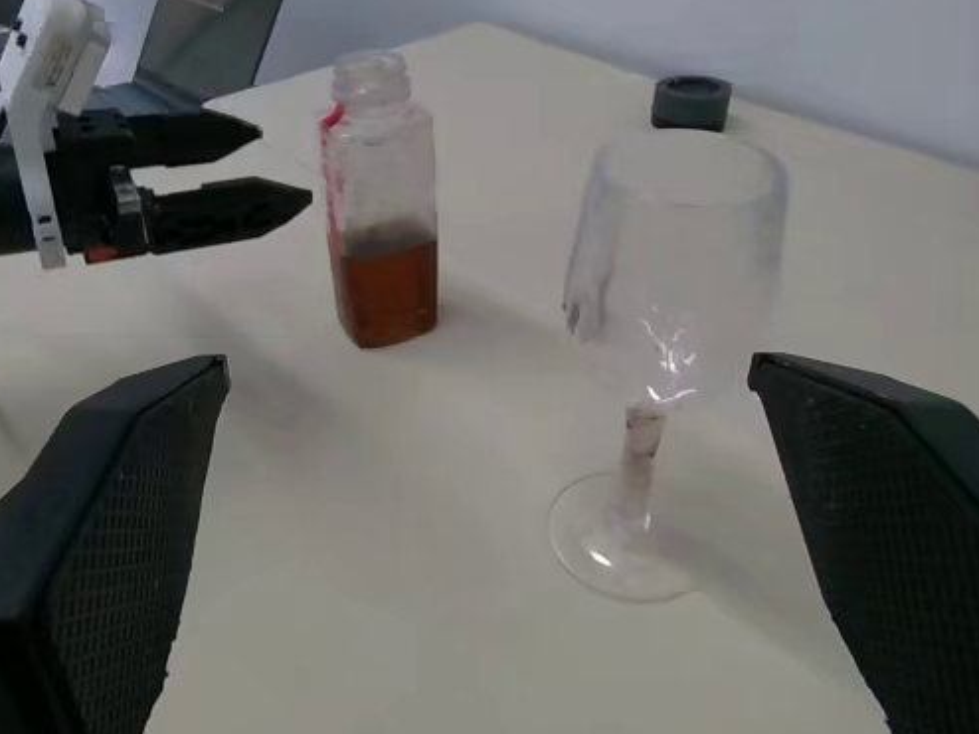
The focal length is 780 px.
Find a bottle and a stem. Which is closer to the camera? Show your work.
Bottle: pixel (374, 133), depth: about 36.1 cm
Stem: pixel (643, 436), depth: about 28.6 cm
Depths: 28.6 < 36.1
Answer: stem
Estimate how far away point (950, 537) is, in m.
0.066
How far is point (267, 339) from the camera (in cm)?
44.3
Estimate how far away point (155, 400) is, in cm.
8.0
